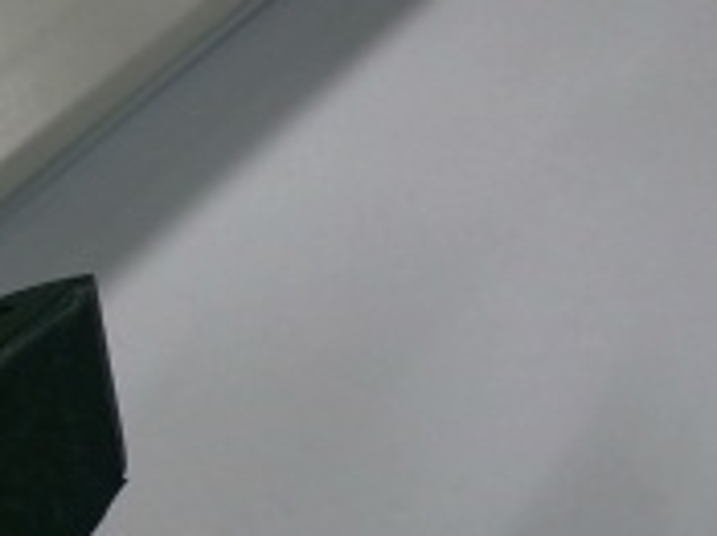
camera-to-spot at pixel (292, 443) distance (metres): 0.185
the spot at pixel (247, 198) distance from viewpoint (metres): 0.233
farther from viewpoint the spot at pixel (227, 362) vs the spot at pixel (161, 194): spot at pixel (161, 194)
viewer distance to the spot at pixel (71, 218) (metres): 0.240
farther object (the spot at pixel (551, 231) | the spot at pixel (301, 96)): spot at pixel (301, 96)
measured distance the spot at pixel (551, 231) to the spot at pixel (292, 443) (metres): 0.078
